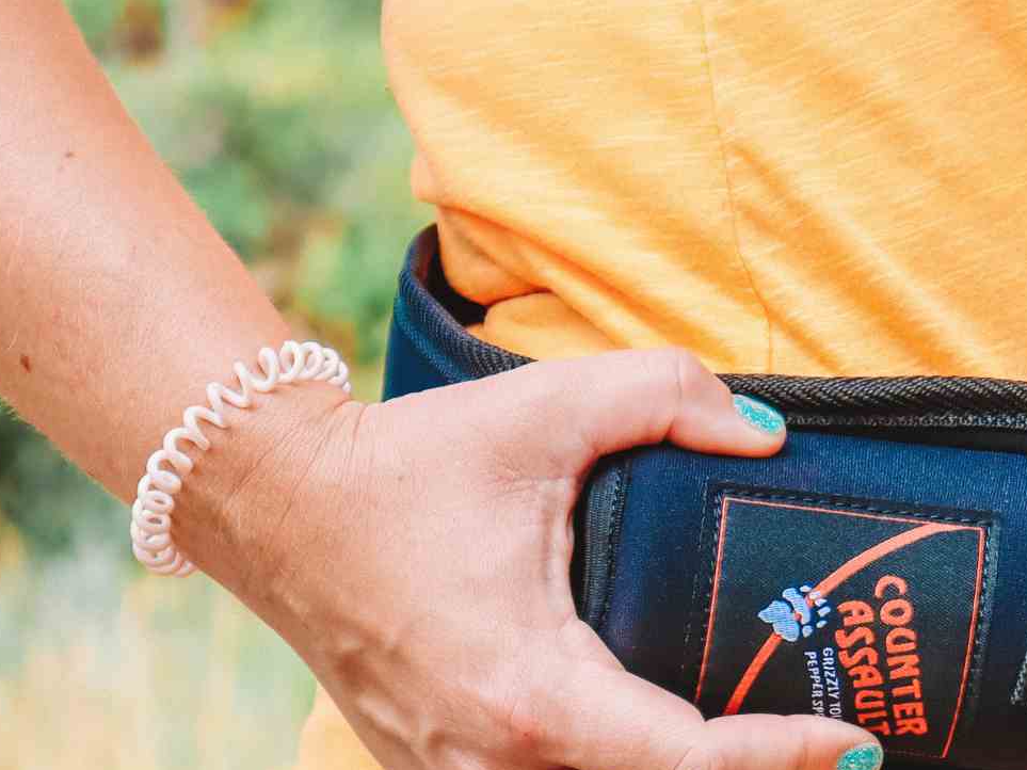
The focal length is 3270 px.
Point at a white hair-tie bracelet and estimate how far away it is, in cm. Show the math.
Pixel: (192, 432)
Endpoints: (132, 538), (302, 343)
Span in the image = sqrt((302 - 132)^2 + (538 - 343)^2) = 259 px
True span ≈ 6.4 cm
Distance from the camera = focal length * true span / span in the image = 3270 * 6.4 / 259 = 80.8 cm
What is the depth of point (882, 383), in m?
0.813
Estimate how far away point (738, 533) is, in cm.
80.5
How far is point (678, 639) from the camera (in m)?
0.805
